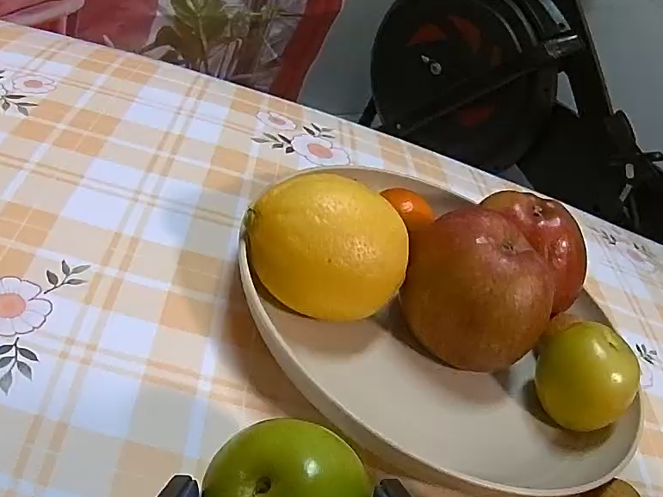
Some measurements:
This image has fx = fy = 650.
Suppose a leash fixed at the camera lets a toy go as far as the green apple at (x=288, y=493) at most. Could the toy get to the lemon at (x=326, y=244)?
No.
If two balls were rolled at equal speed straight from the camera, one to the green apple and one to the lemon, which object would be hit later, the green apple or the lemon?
The lemon.
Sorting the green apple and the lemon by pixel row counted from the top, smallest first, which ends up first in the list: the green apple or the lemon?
The lemon.
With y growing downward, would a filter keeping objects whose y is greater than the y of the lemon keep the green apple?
Yes.
